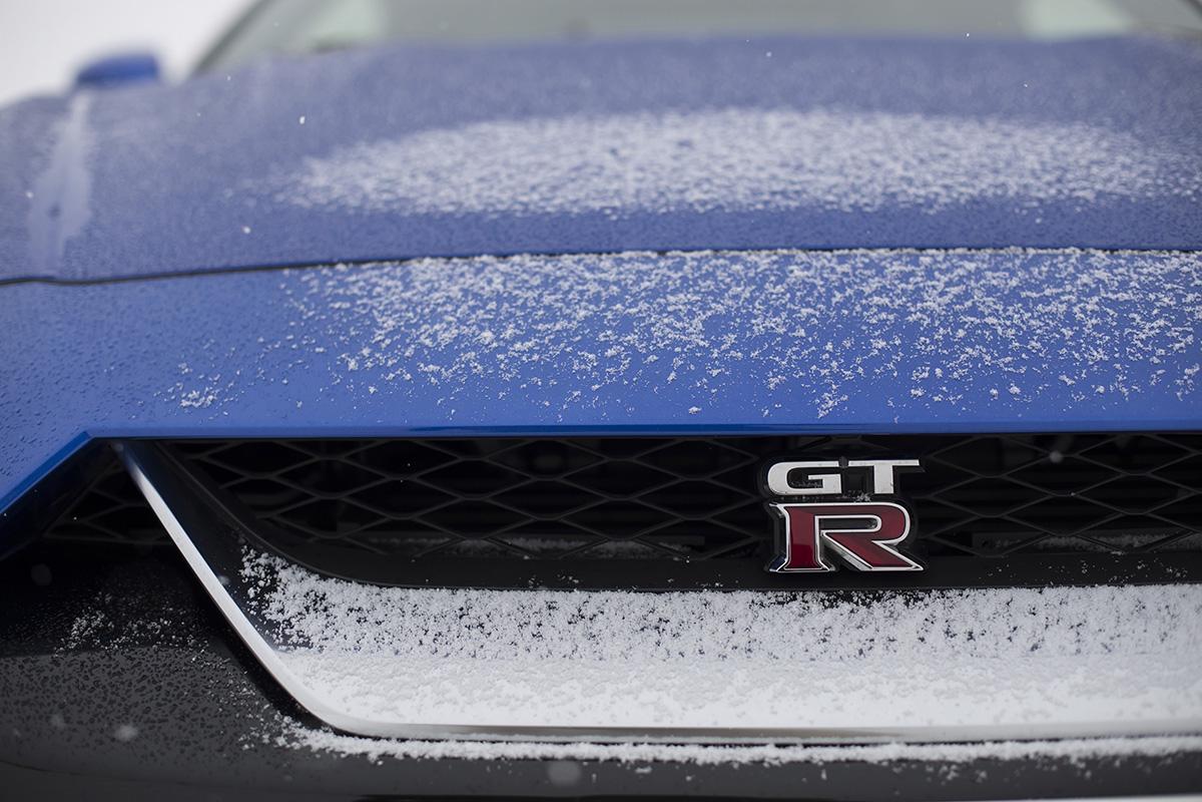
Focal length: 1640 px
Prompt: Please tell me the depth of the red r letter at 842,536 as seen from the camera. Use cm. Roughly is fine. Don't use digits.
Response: one hundred two centimetres

